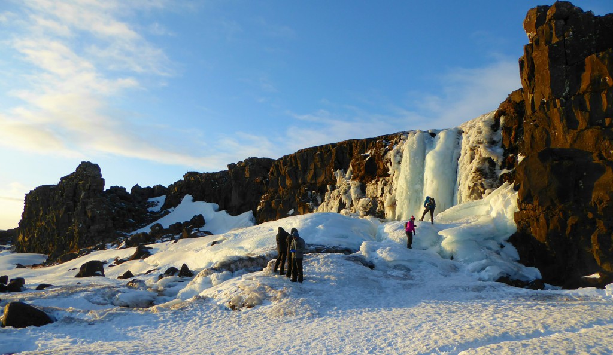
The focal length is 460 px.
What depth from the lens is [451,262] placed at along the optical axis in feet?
62.3

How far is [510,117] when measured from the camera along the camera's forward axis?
2738 cm

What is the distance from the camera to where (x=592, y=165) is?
61.0 ft

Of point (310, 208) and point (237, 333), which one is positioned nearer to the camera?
point (237, 333)

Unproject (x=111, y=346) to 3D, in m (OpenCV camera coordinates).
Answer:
(-3.99, 3.46, 9.39)

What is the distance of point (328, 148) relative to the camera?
4709 cm

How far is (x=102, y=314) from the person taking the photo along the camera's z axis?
12461 mm

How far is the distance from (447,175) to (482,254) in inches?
439

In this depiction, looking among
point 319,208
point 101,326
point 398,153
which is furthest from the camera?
point 319,208

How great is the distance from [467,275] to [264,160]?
4618 cm

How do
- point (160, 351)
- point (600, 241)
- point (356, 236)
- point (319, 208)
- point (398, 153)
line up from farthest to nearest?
point (319, 208) > point (398, 153) > point (356, 236) > point (600, 241) > point (160, 351)

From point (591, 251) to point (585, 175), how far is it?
313 cm

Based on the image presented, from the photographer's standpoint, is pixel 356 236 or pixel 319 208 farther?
pixel 319 208

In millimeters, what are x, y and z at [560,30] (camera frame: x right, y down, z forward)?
(11494, -6663, 20875)

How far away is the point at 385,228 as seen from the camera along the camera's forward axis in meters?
23.5

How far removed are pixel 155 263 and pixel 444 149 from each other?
21.0 metres

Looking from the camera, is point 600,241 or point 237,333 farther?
point 600,241

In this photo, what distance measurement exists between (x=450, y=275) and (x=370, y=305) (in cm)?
595

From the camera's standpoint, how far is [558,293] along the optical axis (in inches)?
550

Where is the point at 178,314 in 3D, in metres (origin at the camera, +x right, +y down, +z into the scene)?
(-3.47, 3.73, 12.48)

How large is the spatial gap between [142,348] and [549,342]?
7877mm

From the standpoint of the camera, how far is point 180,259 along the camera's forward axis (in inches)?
1163

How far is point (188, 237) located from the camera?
47594 mm
